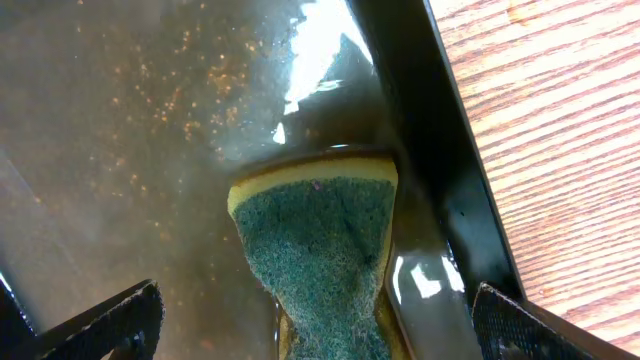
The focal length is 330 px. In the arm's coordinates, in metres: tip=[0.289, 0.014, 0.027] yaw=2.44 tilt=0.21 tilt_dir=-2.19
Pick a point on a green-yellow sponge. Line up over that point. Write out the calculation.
Green-yellow sponge: pixel (316, 235)
Spot straight below the gripper: (316, 297)
Gap right in the picture ≈ -0.001 m
Gap up in the picture ≈ 0.018 m
Picture right, in the arm's axes = (cos(yaw), sin(yaw)) = (cos(2.44), sin(2.44)) = (-0.764, 0.645)
Picture up, in the arm's axes = (-sin(yaw), cos(yaw)) = (-0.645, -0.764)
Move = gap right × picture right + gap up × picture up = -0.001 × (-0.764, 0.645) + 0.018 × (-0.645, -0.764) = (-0.011, -0.014) m
New position = tip + move = (0.289, 0.014) + (-0.011, -0.014) = (0.278, 0.000) m
Length of the move = √((-0.011)² + (-0.014)²) = 0.018 m
Lined up already (within 0.02 m)? 0.018 < 0.02, so yes
